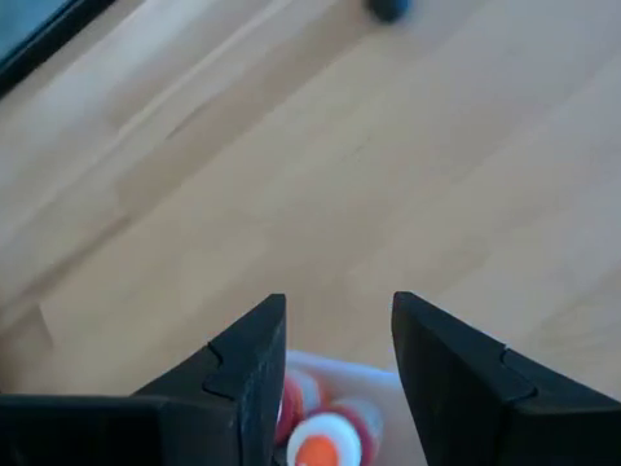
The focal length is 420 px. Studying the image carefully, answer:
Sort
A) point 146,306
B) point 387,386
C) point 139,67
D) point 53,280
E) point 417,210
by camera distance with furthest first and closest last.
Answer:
point 139,67 → point 53,280 → point 146,306 → point 417,210 → point 387,386

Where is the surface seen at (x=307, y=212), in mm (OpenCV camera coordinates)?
(-3, -14, 299)

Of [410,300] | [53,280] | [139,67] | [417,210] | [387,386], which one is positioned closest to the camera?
[410,300]

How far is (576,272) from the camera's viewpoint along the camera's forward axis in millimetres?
247

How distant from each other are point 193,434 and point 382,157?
0.274 metres

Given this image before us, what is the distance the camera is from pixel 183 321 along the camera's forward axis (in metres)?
0.297

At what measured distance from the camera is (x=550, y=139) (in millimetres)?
274

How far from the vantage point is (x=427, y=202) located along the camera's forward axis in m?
0.280

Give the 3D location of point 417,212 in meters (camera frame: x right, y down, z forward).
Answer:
(0.070, -0.013, 0.280)

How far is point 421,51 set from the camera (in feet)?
1.043

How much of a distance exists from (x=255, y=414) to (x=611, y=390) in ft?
0.768

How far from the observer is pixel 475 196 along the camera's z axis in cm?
27.4

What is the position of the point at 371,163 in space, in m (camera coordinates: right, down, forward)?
(0.043, -0.049, 0.299)

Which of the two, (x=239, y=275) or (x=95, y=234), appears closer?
(x=239, y=275)

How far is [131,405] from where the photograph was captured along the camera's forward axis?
0.112 feet

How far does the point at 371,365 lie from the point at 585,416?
8.74 inches

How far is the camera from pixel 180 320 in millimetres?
298

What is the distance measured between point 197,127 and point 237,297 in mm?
151

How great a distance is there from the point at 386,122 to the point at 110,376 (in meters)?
0.274

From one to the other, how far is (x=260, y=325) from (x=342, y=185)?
225 mm

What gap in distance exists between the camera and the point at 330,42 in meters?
0.342

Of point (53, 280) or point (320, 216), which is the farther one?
point (53, 280)

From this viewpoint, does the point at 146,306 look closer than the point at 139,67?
Yes
